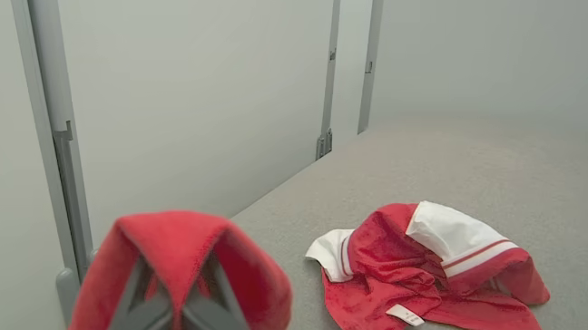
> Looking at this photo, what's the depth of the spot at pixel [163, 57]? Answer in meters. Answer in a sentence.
The spot at pixel [163, 57] lies at roughly 0.873 meters from the camera.
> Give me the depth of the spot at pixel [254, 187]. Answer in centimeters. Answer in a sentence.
The camera sees the spot at pixel [254, 187] at a depth of 132.7 centimeters.
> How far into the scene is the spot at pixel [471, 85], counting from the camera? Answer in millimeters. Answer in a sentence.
The z-distance from the camera to the spot at pixel [471, 85] is 1475 millimeters.
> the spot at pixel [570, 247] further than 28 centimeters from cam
yep
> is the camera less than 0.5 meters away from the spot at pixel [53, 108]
nope
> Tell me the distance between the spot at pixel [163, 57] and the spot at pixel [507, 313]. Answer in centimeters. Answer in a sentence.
The distance separating the spot at pixel [163, 57] and the spot at pixel [507, 313] is roughly 70.8 centimeters.
